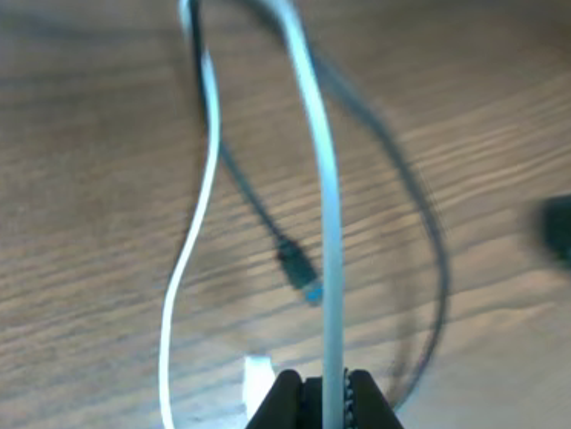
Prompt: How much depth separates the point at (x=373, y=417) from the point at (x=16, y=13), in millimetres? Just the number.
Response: 176

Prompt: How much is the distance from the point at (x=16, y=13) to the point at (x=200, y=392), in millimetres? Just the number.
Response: 202

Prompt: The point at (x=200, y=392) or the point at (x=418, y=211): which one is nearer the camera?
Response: point at (x=200, y=392)

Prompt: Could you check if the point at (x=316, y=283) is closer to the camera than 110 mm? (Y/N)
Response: N

